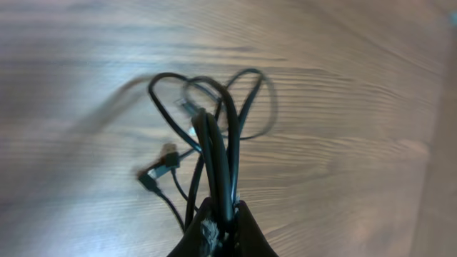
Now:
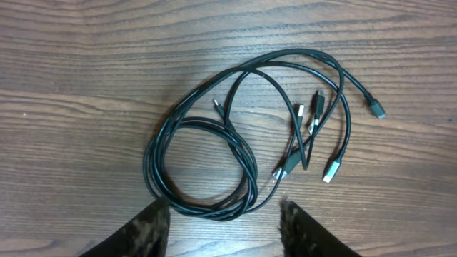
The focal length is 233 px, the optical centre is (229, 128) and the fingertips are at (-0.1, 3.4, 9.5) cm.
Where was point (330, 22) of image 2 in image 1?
[183, 46]
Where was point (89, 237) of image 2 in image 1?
out of view
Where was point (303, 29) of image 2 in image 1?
[159, 50]
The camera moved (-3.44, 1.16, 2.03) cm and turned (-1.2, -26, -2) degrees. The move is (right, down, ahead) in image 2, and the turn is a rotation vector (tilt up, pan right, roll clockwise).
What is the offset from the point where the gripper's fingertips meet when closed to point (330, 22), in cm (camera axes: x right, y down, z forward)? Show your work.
Match in image 1: (183, 46)
Lens distortion: small
Corrected for the turn = (183, 46) rotated by (1.2, 26, 2) degrees = (294, 39)
Shift in x = 294 - 330 = -36 px
Pixels from centre = 294 - 229 = 65 px
Depth = (focal length * move right - pixels from centre * move ahead) / shift = (233 * (-3.44) - 65 * 2.03) / (-36) = (-801.52 - 131.95) / (-36) = -933.47 / (-36) = 25.9 cm
Right of the camera: about 11.4 cm
Down from the camera: about -12.0 cm
From the fingertips = (right, down, depth) - fingertips = (11.4, -12.0, 25.9) - (-0.1, 3.4, 9.5) = (11.5, -15.4, 16.4) cm
Between the fingers? no
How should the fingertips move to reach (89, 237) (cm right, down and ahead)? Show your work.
Match in image 1: out of view, so can't triangulate
Depth: about 26.2 cm
Right of the camera: about -15.9 cm
Down from the camera: about 12.4 cm
From the fingertips = (right, down, depth) - fingertips = (-15.9, 12.4, 26.2) - (-0.1, 3.4, 9.5) = (-15.8, 9.0, 16.7) cm
Between the fingers? no
